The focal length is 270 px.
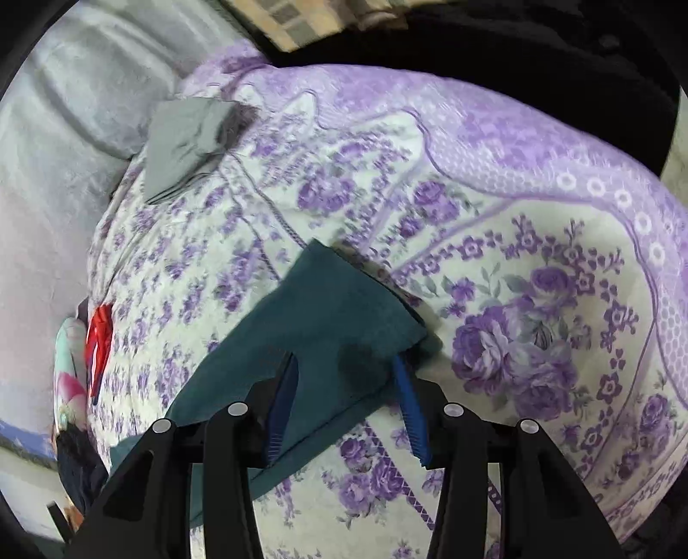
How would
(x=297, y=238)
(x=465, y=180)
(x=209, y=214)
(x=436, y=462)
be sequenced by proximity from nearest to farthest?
(x=436, y=462)
(x=465, y=180)
(x=297, y=238)
(x=209, y=214)

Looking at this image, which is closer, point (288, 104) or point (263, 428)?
point (263, 428)

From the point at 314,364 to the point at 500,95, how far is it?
25.3 centimetres

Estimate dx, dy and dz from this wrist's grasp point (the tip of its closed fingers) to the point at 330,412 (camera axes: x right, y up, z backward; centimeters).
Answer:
(-0.9, -2.9, -0.5)

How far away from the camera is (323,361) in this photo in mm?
143

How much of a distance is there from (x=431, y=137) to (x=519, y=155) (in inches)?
2.79

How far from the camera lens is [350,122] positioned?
0.777ft

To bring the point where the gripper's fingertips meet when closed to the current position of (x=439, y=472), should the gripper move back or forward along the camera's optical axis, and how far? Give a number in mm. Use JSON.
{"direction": "back", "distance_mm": 30}

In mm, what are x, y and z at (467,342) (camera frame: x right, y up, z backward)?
(61, -25, -120)

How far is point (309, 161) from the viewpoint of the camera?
24.4 cm

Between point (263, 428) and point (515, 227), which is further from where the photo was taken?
point (515, 227)

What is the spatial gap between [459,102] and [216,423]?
26.2cm

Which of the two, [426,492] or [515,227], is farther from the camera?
[515,227]

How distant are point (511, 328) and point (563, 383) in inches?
1.57

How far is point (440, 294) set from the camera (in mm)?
136

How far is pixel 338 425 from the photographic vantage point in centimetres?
13.1

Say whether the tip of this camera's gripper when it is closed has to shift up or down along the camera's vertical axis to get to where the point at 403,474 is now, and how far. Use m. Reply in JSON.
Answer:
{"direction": "down", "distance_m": 0.054}

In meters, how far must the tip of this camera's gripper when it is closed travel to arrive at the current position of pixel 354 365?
0.007

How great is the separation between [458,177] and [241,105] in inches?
17.55

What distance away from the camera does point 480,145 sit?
5.87 inches

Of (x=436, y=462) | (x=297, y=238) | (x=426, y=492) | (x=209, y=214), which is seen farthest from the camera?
(x=209, y=214)

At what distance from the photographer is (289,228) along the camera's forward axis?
0.219 m

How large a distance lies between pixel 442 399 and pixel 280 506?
0.440 feet

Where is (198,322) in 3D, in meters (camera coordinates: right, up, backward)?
(-0.150, -0.031, -0.241)

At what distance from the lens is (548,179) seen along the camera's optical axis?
117 mm

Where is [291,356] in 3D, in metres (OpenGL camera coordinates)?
(-0.023, -0.027, -0.110)

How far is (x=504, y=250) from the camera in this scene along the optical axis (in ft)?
0.409
